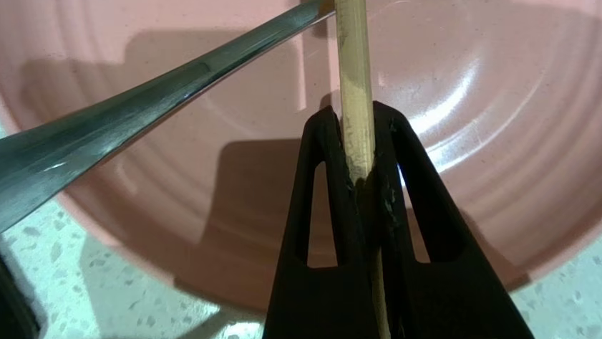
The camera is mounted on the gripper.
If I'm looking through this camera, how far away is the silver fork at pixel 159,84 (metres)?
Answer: 0.125 metres, roughly.
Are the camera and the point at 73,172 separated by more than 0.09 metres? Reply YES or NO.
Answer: YES
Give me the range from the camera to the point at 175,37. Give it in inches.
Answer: I'd estimate 5.6 inches.
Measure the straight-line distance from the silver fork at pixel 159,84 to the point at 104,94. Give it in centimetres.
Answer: Around 2.6 centimetres.
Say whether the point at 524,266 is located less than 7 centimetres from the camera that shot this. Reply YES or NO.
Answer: NO
